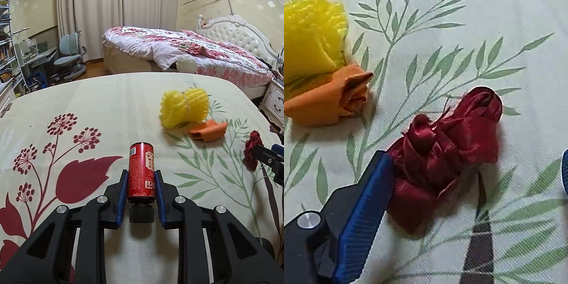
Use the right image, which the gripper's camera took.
What's the camera depth reading for the tablecloth located at 525,17? In mm, please. A rough figure will do. Format: JSON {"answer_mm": 174}
What's the camera depth reading for pixel 335,195? In mm, please. A rough figure will do. Format: JSON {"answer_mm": 100}
What's the camera depth reading for pixel 488,59? In mm, please. A rough figure will do. Format: JSON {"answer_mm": 166}
What's the camera depth reading for pixel 459,193? In mm, please. A rough figure will do. Format: JSON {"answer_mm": 134}
